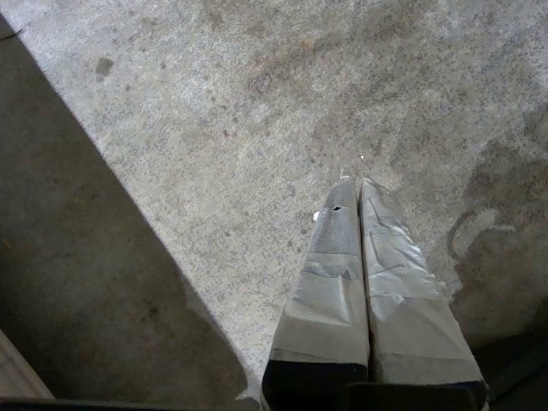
1. Depth reading at pixel (130, 387)?
59.7 cm or so.
2. Tell me which of pixel (547, 407) and pixel (247, 202) is more distant from the lens.
That would be pixel (247, 202).
3. How far off is pixel (280, 223) from whoever took this picture?
About 52.7 cm.
4. From this vantage point, how far off is pixel (105, 197)?
Maybe 55.6 cm.
